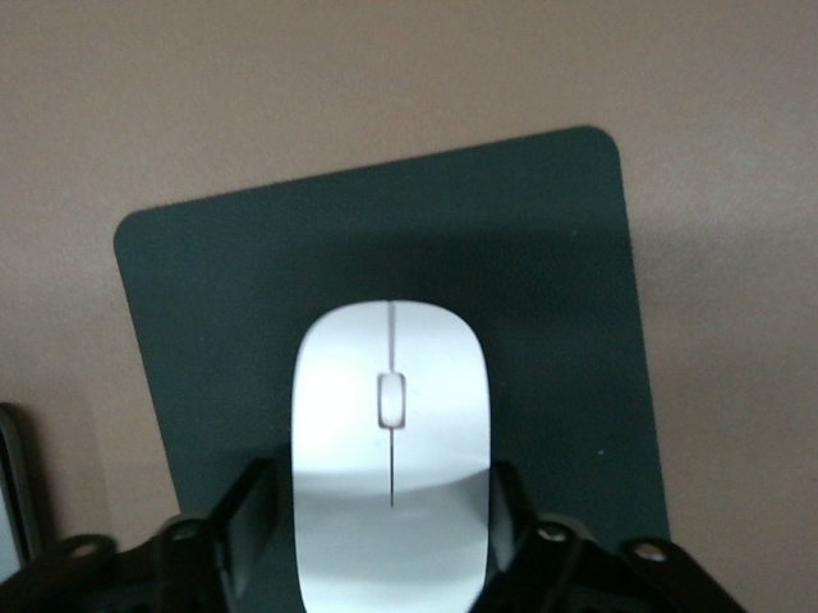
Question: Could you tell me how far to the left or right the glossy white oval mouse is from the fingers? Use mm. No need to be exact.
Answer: Right: 5 millimetres.

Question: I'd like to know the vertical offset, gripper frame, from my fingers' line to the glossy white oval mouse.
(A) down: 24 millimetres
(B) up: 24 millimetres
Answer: B

